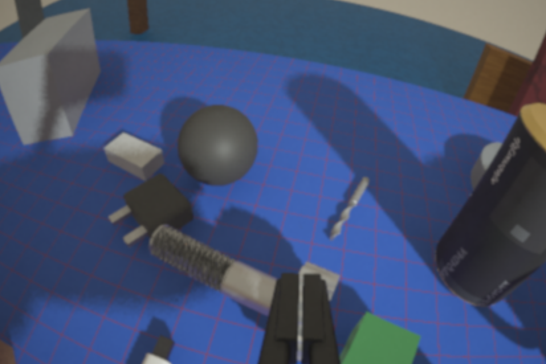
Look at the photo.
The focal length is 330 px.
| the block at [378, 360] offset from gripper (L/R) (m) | right: 0.036 |
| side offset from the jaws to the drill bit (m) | right: 0.034 |
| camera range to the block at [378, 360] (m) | 0.133 |
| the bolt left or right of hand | left |
